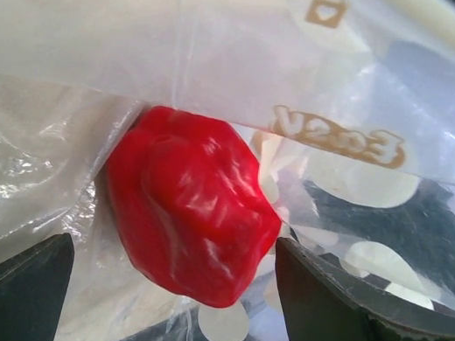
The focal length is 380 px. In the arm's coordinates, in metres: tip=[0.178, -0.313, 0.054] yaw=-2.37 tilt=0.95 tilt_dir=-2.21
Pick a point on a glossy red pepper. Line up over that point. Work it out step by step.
Glossy red pepper: at (198, 220)
Where the gripper would land: (172, 243)
Error right in the picture ≈ 0.005 m
Error up in the picture ≈ 0.014 m
Picture right, in the arm's axes = (cos(yaw), sin(yaw)) = (cos(-2.37), sin(-2.37)) = (-0.717, -0.697)
Picture up, in the arm's axes = (-sin(yaw), cos(yaw)) = (0.697, -0.717)
Move = error right · picture right + error up · picture up = 0.005 · (-0.717, -0.697) + 0.014 · (0.697, -0.717) = (0.006, -0.014) m
New position = tip + move = (0.178, -0.313) + (0.006, -0.014) = (0.184, -0.327) m
Distance to move = √(0.006² + (-0.014)²) = 0.015 m
Lined up to begin with (within 0.02 m)? 0.015 < 0.02, so yes
